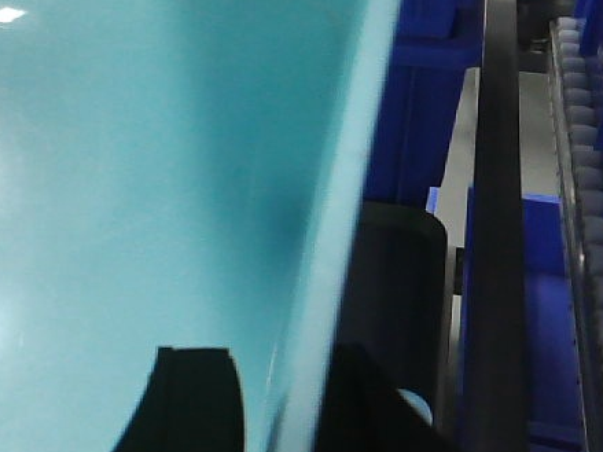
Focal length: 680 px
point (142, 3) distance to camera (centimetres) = 21
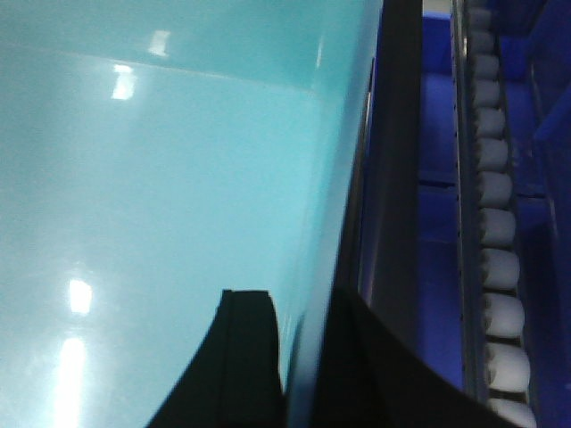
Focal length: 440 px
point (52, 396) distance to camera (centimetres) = 19
